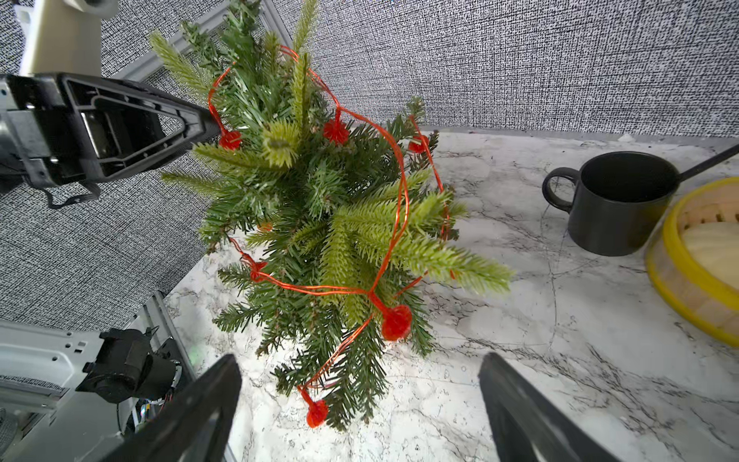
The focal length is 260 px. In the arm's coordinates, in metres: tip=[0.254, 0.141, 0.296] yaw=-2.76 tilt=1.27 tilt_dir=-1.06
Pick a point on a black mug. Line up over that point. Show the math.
Black mug: at (616, 208)
Where the gripper would land: (458, 456)
Error right in the image: about 0.228 m
Error up in the image: about 0.181 m
Image right, in the arm's axes = (cos(yaw), sin(yaw)) = (cos(-2.76), sin(-2.76)) = (-0.928, -0.372)
Image up, in the arm's axes = (-sin(yaw), cos(yaw)) = (0.372, -0.928)
Move = error right * image right + error up * image up = 0.228 * (-0.928, -0.372) + 0.181 * (0.372, -0.928) = (-0.144, -0.253) m
New position = tip + move = (0.254, 0.141) + (-0.144, -0.253) = (0.110, -0.112) m
Distance to move = sqrt((-0.144)^2 + (-0.253)^2) = 0.291 m
Lined up before the move (within 0.02 m)? 0.291 >= 0.02, so no
